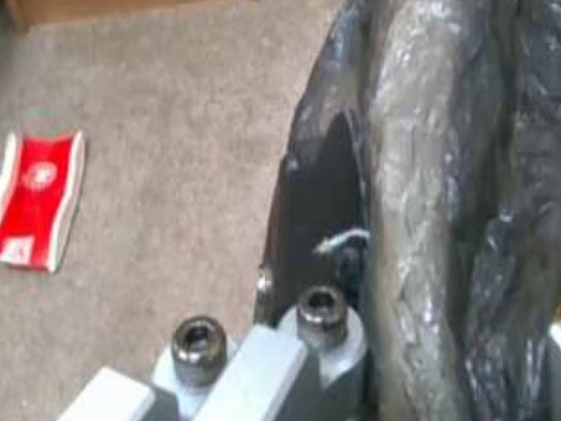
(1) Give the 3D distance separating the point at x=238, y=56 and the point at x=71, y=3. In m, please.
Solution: Looks like 0.294 m.
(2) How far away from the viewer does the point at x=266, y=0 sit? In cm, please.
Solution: 93.4 cm.
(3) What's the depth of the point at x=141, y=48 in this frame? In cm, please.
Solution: Maybe 90.7 cm.
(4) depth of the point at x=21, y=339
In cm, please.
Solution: 66.1 cm, roughly.
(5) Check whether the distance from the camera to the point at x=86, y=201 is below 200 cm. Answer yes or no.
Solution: yes
